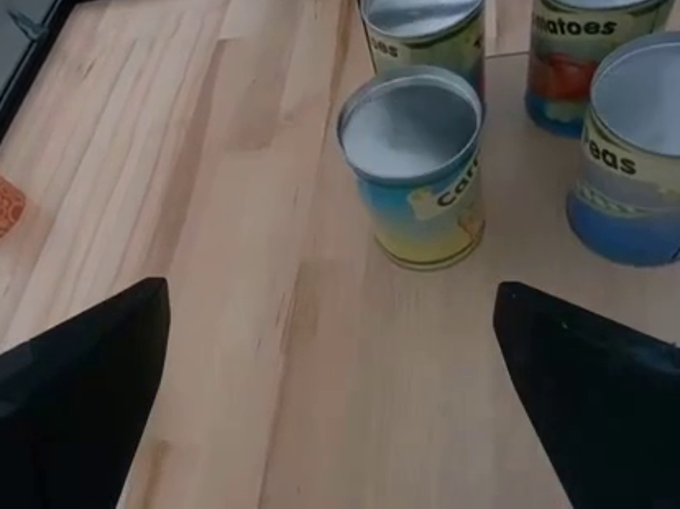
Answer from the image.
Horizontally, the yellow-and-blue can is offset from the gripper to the right.
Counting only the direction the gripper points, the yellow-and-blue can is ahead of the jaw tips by 6 in.
